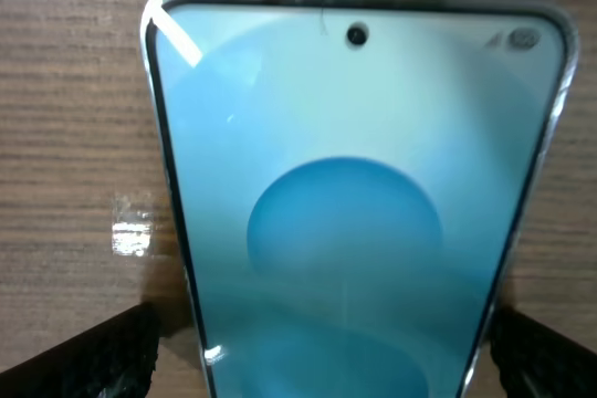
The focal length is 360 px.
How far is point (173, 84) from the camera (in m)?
0.062
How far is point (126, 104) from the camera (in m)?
0.071
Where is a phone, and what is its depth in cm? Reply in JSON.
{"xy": [358, 117], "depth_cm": 6.4}
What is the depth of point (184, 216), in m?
0.074
